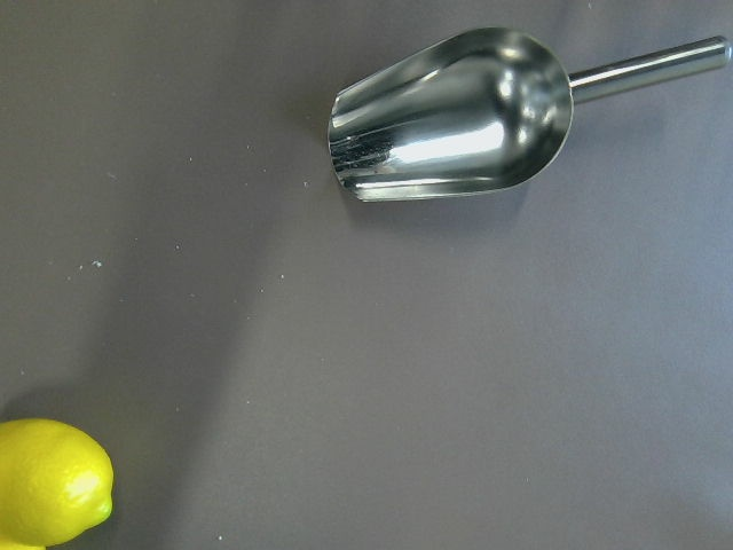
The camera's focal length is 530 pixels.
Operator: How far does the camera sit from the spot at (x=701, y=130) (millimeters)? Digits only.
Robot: 363
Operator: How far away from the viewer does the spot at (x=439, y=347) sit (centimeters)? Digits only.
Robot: 35.9
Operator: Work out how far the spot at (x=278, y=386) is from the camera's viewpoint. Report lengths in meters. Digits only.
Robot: 0.354
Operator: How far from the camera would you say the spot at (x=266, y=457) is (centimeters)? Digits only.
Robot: 35.6
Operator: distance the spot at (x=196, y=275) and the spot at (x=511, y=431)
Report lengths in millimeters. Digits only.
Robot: 238
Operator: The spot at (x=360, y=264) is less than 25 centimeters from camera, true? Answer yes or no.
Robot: no
